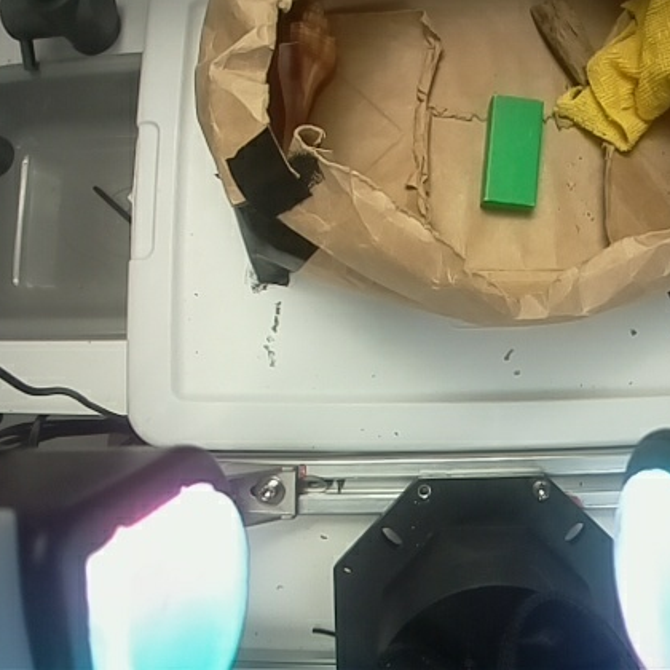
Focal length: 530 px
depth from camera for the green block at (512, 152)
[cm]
28.3 centimeters

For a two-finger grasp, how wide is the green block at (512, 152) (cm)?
3.0 centimeters

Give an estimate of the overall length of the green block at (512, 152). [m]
0.062 meters

